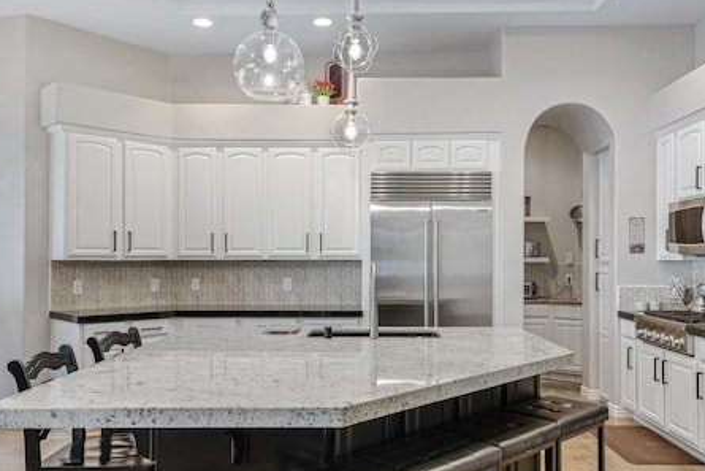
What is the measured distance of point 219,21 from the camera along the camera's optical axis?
17.3 ft

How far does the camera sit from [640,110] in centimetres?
518

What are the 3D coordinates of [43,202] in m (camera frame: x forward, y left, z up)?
(5.03, 2.53, 0.27)

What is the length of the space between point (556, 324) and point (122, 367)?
16.9ft

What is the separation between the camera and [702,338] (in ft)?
12.3

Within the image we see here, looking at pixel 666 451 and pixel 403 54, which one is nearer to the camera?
pixel 666 451

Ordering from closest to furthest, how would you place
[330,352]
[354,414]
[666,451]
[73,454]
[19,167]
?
[354,414] < [73,454] < [330,352] < [666,451] < [19,167]

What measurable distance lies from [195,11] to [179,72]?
1055mm

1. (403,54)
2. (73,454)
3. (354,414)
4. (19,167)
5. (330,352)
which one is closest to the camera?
(354,414)

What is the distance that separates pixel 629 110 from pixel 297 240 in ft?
9.99

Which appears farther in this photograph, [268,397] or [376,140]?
[376,140]

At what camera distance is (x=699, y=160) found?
4.41 meters

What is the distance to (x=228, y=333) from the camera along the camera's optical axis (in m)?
3.33

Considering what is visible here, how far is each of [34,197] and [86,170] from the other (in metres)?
0.47

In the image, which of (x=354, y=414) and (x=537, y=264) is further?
(x=537, y=264)

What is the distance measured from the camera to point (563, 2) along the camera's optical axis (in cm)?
497

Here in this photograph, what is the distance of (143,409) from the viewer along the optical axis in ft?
5.32

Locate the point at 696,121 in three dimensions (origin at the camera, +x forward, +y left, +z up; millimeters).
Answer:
(4468, -2491, 821)

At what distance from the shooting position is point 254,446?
2.01 metres

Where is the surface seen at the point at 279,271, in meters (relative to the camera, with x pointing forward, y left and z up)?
(5.80, 0.69, -0.35)

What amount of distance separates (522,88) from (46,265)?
167 inches

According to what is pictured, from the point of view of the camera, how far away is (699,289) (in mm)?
4746

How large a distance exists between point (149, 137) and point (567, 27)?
3.71 meters
